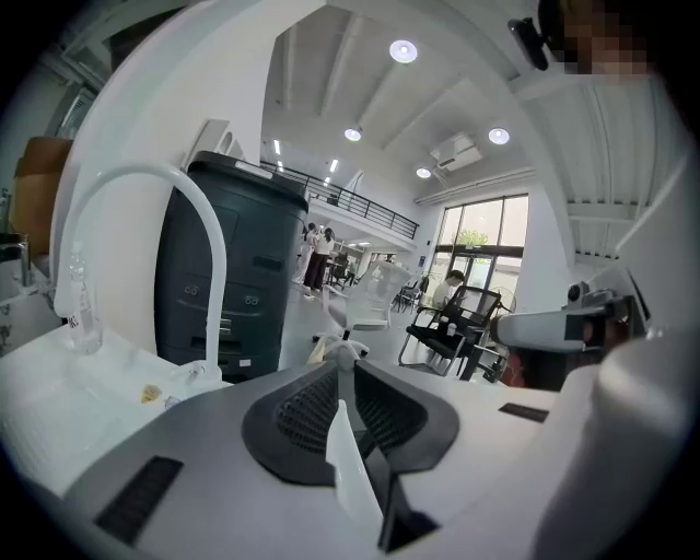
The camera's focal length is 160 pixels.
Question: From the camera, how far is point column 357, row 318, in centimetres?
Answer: roughly 111.5 centimetres

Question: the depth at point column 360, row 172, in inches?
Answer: roughly 208.9 inches

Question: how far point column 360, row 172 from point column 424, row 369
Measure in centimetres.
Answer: roughly 615.9 centimetres

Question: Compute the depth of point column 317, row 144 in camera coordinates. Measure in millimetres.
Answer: roughly 4679 millimetres

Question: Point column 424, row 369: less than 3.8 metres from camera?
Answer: yes

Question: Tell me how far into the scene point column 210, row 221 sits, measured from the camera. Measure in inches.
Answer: roughly 5.1 inches

